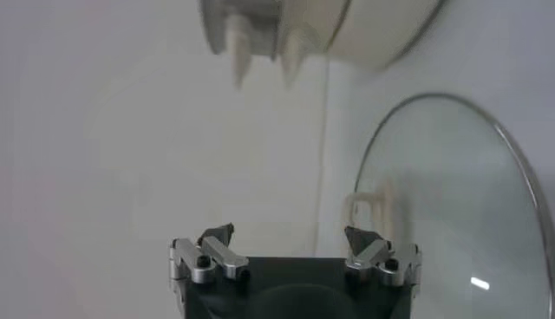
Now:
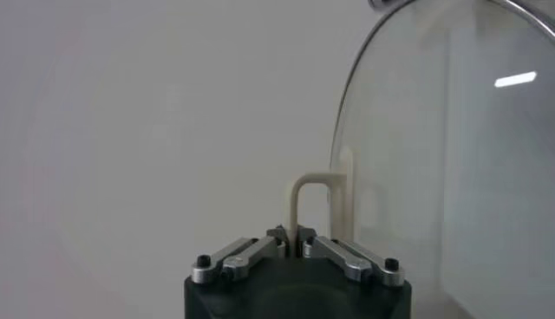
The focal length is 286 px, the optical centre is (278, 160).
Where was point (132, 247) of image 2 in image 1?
[12, 250]
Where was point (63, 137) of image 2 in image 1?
out of view
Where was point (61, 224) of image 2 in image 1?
out of view
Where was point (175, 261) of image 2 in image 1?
[60, 264]
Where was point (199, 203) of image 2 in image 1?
[88, 206]
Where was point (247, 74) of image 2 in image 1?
[144, 87]
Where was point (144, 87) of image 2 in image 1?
[38, 92]
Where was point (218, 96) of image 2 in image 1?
[115, 106]
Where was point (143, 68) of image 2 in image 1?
[38, 73]
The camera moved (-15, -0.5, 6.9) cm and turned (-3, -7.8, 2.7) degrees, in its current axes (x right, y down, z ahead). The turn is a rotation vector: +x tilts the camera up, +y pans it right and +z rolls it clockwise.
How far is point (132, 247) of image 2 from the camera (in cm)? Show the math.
In image 1: (12, 250)
Lens distortion: small
With the camera's turn undone = (12, 250) rotated by (3, 7.8, -2.7) degrees = (83, 236)
Parallax in x = 83 − 132 = -49 px
Pixels from centre = 83 − 278 = -195 px
Depth = (focal length × move right − pixels from centre × move ahead) / parallax = (286 × (-15) − (-195) × 6.9) / (-49) = (-4290 − (-1345.5)) / (-49) = -2944.5 / (-49) = 60.1 cm
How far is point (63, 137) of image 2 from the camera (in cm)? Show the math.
In image 1: out of view, so can't triangulate
Estimated depth ≈ 56.6 cm
